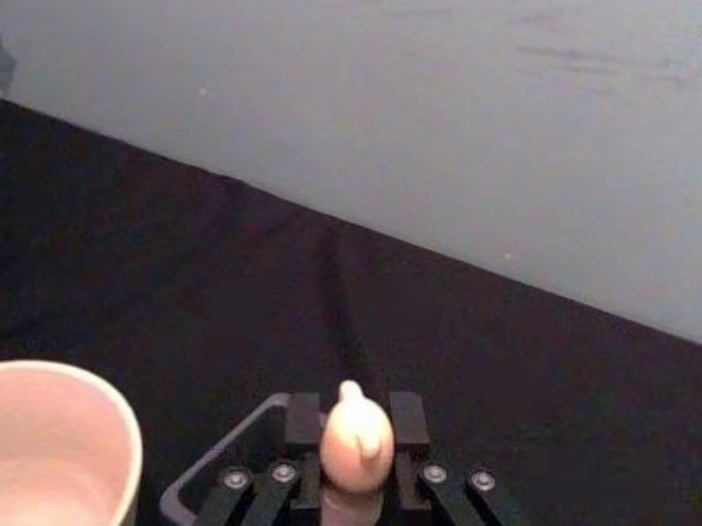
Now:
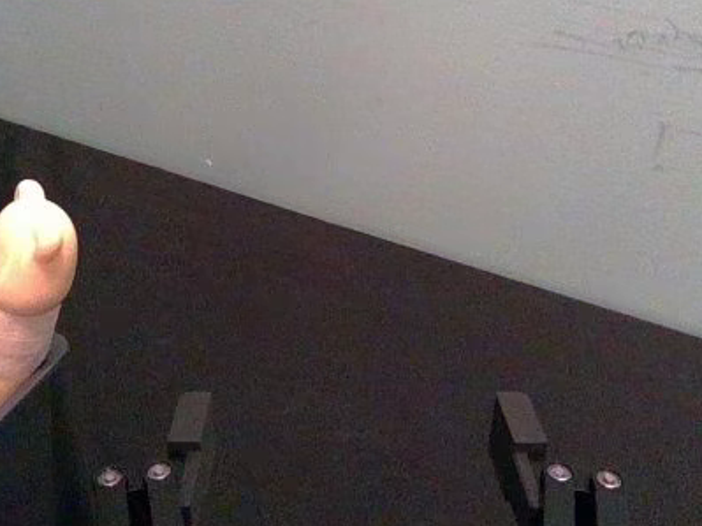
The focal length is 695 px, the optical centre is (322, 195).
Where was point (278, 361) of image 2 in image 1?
[594, 472]
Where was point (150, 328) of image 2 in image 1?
[467, 426]
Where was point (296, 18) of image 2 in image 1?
[600, 125]
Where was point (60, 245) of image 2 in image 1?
moved
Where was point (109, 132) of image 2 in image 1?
[413, 225]
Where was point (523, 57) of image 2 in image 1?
out of view
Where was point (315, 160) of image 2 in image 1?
[619, 259]
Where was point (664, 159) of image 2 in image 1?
out of view
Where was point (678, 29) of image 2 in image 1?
out of view
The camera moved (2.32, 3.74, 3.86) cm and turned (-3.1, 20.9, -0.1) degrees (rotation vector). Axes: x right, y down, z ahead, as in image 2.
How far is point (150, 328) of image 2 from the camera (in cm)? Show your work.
Same point in image 1: (467, 426)
Lens distortion: small
Corrected for the turn = (467, 426) rotated by (3.1, -20.9, 0.1) degrees = (210, 383)
Disparity in x = 210 - 150 = 60 px
Pixels from centre = 210 - 322 = -112 px
Depth = (focal length * move right - pixels from centre * move ahead) / disparity = (695 * 2.32 - (-112) * 3.86) / 60 = (1612.4 - (-432.32)) / 60 = 2044.72 / 60 = 34.1 cm
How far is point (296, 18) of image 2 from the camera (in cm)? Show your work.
Same point in image 1: (600, 125)
Lens distortion: small
Corrected for the turn = (600, 125) rotated by (3.1, -20.9, 0.1) degrees = (334, 93)
Disparity in y = 93 - 18 = 75 px
Pixels from centre = 93 - 195 = -102 px
Depth = (focal length * move down - pixels from centre * move ahead) / disparity = (695 * 3.74 - (-102) * 3.86) / 75 = (2599.3 - (-393.72)) / 75 = 2993.02 / 75 = 39.9 cm
